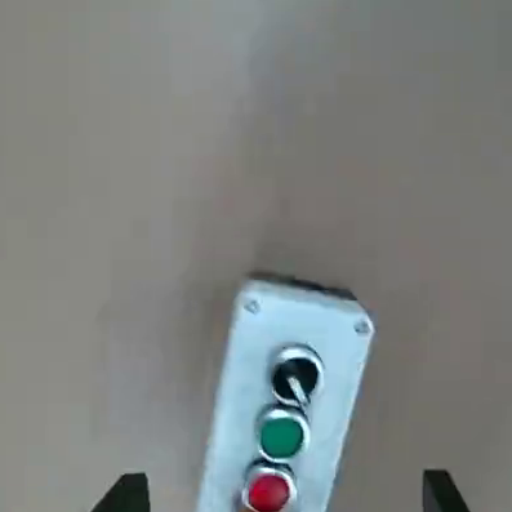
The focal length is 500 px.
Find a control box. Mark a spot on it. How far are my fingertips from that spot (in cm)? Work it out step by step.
Where the fingertips would meet: at (290, 477), depth ≈ 15.6 cm
Control box: at (299, 335), depth ≈ 25.2 cm
Forward = object depth - fingertip depth = 25.2 - 15.6 = 9.6 cm
Right of the fingertips ≈ 0.0 cm
Down from the fingertips ≈ -3.8 cm
Straight-line distance = sqrt(forward^2 + right^2 + down^2) = sqrt(9.6^2 + 0.0^2 + (-3.8)^2) = 10.3 cm
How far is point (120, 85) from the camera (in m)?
0.279
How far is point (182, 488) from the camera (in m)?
0.341
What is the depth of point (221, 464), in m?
0.265
